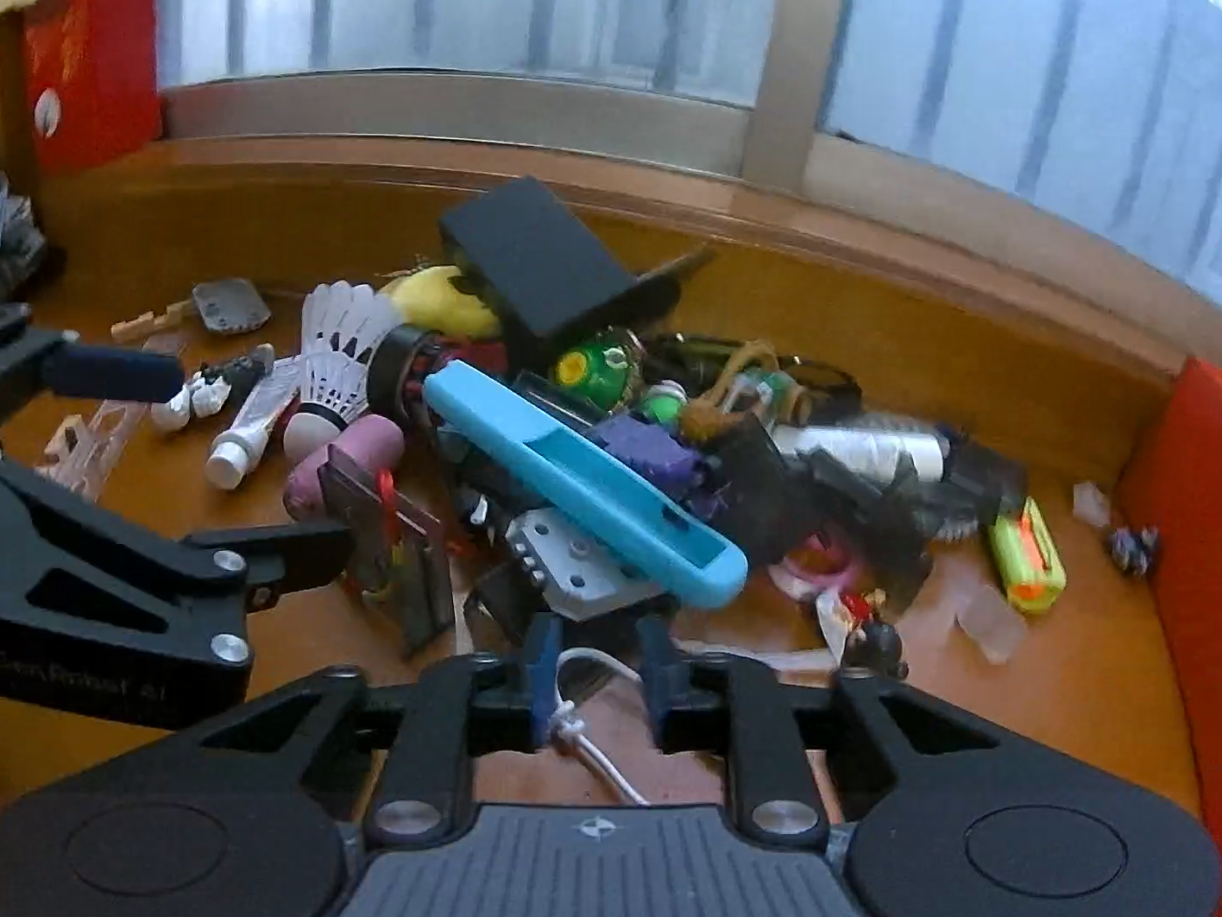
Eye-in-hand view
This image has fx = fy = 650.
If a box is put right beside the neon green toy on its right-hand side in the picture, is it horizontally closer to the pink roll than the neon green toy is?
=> no
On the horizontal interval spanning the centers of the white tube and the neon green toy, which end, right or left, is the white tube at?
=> left
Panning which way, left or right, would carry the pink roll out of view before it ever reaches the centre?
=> right
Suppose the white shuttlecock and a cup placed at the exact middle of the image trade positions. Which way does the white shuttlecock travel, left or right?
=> right
